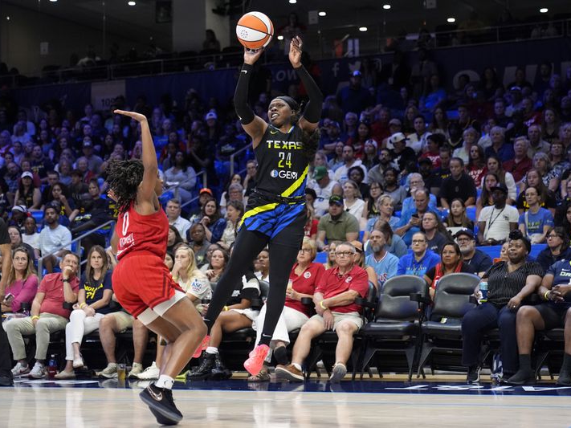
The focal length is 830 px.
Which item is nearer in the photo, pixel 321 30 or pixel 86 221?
pixel 86 221

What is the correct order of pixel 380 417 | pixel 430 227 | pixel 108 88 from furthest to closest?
pixel 108 88, pixel 430 227, pixel 380 417

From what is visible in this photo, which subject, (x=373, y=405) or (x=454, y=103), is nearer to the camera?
(x=373, y=405)

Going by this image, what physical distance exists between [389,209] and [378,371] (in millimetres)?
2618

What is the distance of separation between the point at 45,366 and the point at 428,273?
4.50 meters

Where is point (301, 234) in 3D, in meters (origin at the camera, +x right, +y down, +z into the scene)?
(0.11, 0.14, 5.59)

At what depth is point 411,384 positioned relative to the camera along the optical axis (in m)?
7.47

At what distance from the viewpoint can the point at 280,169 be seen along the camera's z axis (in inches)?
218

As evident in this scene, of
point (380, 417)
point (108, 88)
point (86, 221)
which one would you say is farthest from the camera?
point (108, 88)

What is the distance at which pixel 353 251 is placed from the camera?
8.72 metres

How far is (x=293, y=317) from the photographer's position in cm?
857

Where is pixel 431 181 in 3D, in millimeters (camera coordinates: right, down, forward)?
(2079, -468, 11904)

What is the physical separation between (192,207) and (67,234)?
8.38ft

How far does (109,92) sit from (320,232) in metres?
9.51

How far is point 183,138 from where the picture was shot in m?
16.3

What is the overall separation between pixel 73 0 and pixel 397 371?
602 inches

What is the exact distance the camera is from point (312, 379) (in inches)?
320

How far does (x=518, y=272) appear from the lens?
7.94m

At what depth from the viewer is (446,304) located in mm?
8380

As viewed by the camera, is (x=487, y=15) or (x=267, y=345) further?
(x=487, y=15)

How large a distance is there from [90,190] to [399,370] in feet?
22.9

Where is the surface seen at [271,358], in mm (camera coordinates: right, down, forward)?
(-150, 1495, 8624)

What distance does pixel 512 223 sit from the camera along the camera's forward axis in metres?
10.1
